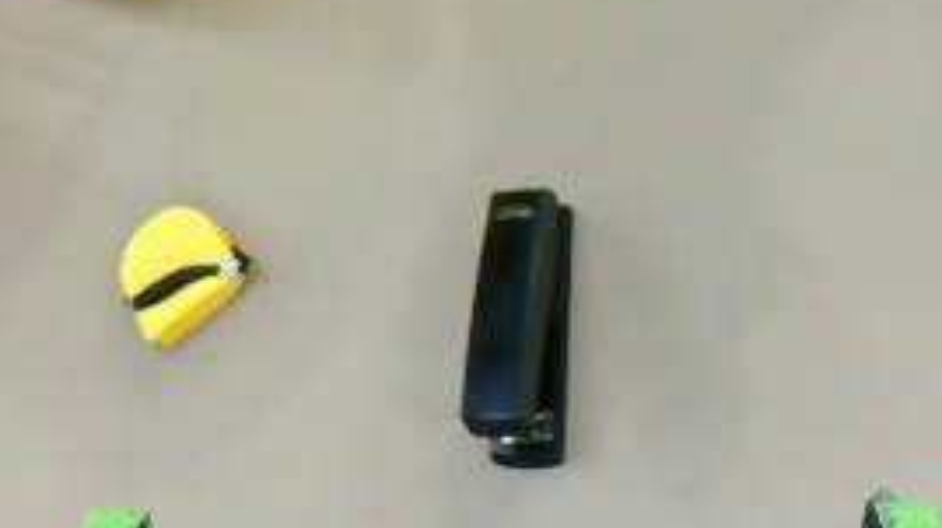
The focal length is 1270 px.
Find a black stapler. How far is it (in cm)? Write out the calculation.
Position in the image: (516, 340)
Opposite edges: (513, 467), (521, 190)
Apparent span = sqrt((521 - 513)^2 + (467 - 190)^2) = 277 px
Physical span ≈ 12.0 cm
Depth = focal length * physical span / apparent span = 1270 * 12.0 / 277 = 55.0 cm
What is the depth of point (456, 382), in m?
0.569
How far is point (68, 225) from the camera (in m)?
0.677
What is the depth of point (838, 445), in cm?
50.5
